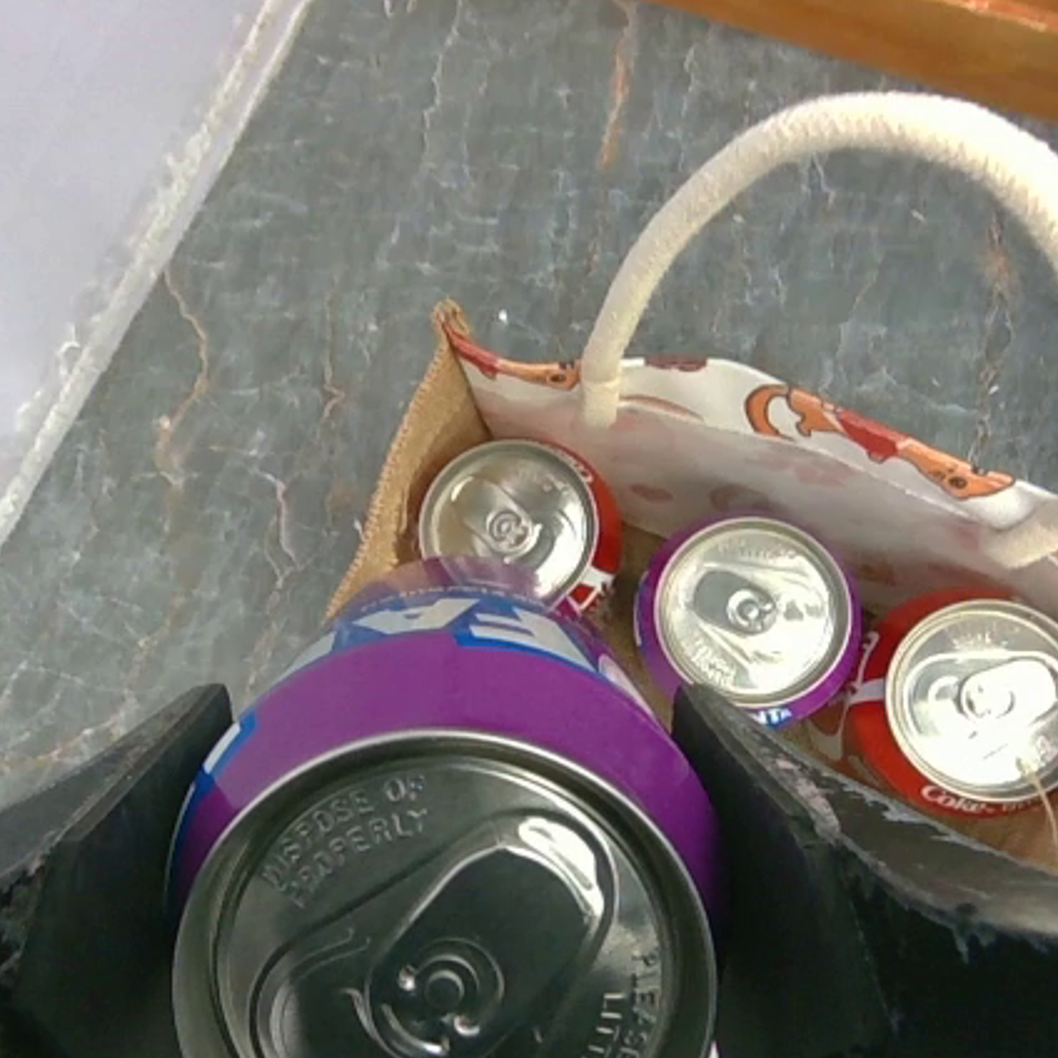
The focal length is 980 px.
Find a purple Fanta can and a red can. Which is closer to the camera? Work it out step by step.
Purple Fanta can: pixel (445, 859), depth ≈ 9.1 cm
Red can: pixel (974, 694), depth ≈ 25.6 cm
Comparison: 9.1 < 25.6
Closer to the camera: purple Fanta can
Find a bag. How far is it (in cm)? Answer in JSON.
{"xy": [694, 440], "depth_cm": 29.2}
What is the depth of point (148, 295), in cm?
45.7
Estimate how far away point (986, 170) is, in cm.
15.2
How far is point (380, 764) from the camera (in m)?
0.092
